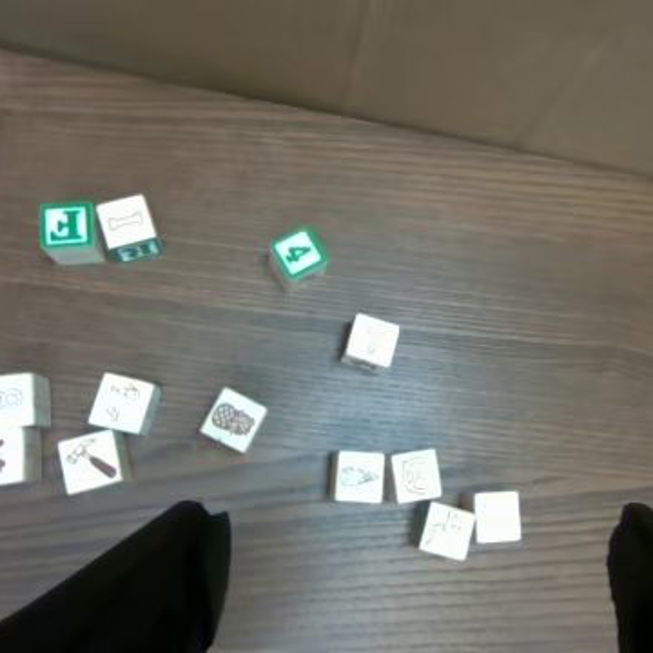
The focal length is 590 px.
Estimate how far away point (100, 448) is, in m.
0.339
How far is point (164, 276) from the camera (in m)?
0.399
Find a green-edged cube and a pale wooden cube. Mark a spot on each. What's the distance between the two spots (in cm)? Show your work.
Green-edged cube: at (69, 243), depth ≈ 36.1 cm
Pale wooden cube: at (95, 456), depth ≈ 33.7 cm
Difference in the image plane ≈ 12.9 cm
Depth difference = 36.1 - 33.7 = 2.4 cm
Total distance = √(difference in the image plane² + depth difference²) = √(12.9² + 2.4²) = 13.1 cm
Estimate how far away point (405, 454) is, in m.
0.375
